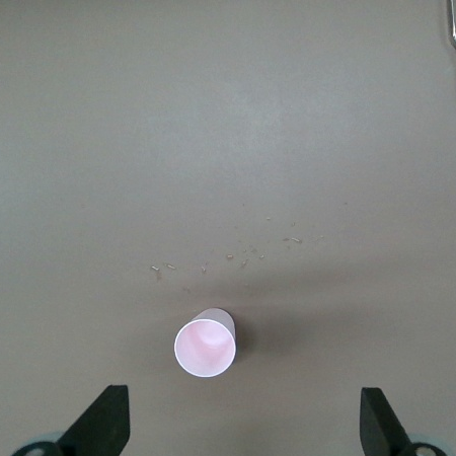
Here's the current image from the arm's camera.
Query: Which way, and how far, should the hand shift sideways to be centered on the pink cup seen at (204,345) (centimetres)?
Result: 8.6 centimetres to the left.
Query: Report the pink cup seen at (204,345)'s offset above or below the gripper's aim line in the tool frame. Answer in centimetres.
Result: 11.0 centimetres down.
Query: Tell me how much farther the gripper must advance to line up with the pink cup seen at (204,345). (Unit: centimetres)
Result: About 38.5 centimetres.
